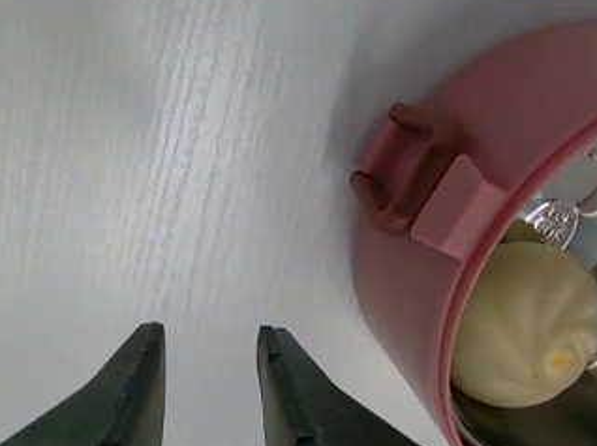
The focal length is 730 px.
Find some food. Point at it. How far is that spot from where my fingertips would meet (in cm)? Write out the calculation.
Where the fingertips would meet: at (216, 345), depth ≈ 14.9 cm
Food: at (530, 332), depth ≈ 22.9 cm
Ahead = object depth - fingertip depth = 22.9 - 14.9 = 8.0 cm
Right of the fingertips ≈ 9.7 cm
Down from the fingertips ≈ 0.7 cm
Total distance = √(ahead² + right² + down²) = √(8.0² + 9.7² + 0.7²) = 12.6 cm
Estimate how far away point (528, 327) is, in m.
0.229
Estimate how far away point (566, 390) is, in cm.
25.6
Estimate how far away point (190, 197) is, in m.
0.230
